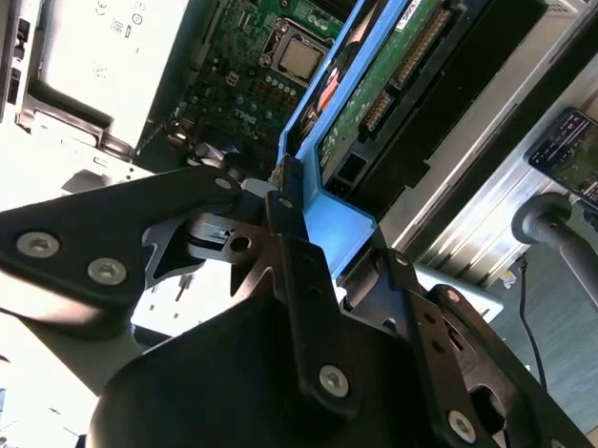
Q1. How far does the surface at (32, 223) lie from the point of view of this shot in m? Round it.
A1. 0.07 meters.

Q2. How far does the surface at (185, 417) lie from the point of view of this shot in m? Round it.
A2. 0.05 meters.

Q3. How far does the surface at (320, 128) lie from the point of view of this shot in m? Round it.
A3. 0.16 meters.

Q4. How far does the surface at (502, 231) lie from the point of view of this shot in m? Round it.
A4. 0.54 meters.

Q5. How far does the surface at (518, 28) lie from the point of view of this shot in m? Round it.
A5. 0.10 meters.

